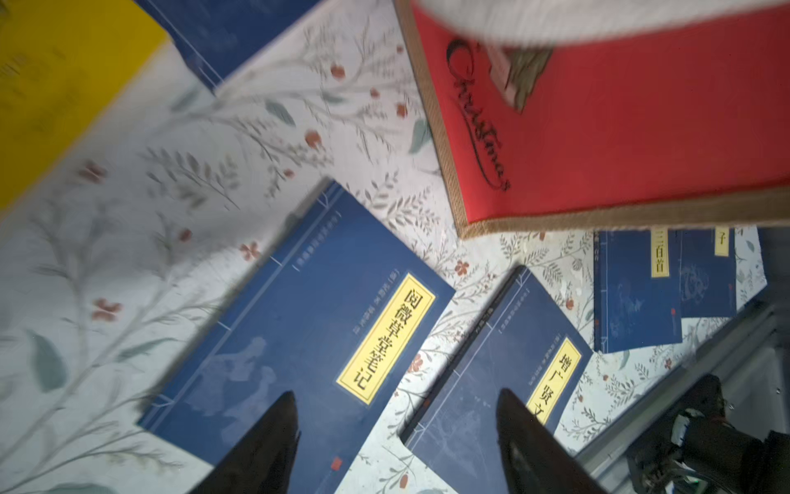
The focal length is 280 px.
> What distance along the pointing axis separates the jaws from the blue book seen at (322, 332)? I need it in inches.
3.5
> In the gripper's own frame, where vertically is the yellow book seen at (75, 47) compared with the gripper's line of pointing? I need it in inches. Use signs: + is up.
4.3
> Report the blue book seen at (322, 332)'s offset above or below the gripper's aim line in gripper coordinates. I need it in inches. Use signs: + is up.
-2.1
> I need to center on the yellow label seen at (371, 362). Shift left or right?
left
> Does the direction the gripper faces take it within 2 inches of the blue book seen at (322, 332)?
no
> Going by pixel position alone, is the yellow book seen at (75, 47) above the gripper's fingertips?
yes
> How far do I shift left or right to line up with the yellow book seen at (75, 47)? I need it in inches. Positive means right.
-6.5
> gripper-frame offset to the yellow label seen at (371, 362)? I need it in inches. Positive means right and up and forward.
-0.7, -3.1, 3.4
